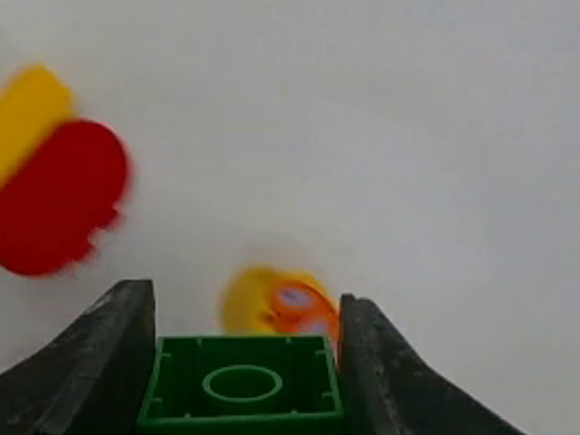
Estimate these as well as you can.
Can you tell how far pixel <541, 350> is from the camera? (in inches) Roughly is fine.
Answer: 19 in
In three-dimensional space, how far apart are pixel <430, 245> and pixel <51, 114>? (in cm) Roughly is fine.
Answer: 21 cm
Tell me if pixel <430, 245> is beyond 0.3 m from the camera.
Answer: yes
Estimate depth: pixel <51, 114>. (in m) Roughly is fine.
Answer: 0.31 m
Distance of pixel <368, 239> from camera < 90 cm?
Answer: yes
